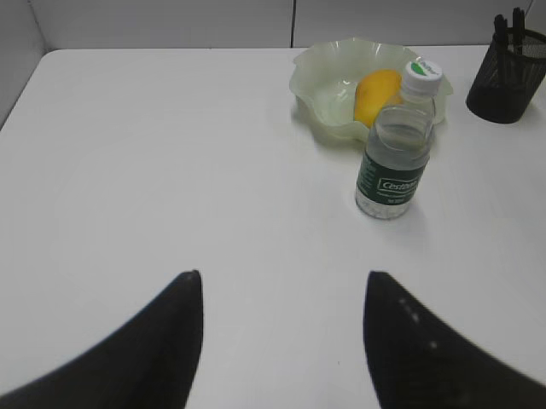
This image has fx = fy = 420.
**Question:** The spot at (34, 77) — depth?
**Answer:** Roughly 61.0 cm from the viewpoint.

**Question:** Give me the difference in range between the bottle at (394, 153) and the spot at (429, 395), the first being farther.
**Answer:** The bottle at (394, 153) is farther by 31.4 cm.

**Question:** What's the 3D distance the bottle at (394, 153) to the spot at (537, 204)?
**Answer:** roughly 21.5 cm

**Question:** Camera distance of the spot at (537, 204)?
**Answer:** Close to 48.0 cm.

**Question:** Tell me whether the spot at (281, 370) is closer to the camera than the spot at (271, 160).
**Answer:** yes

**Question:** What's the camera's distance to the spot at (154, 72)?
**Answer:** The depth is 63.4 cm.

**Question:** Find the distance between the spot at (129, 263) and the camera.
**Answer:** Approximately 40.2 cm.

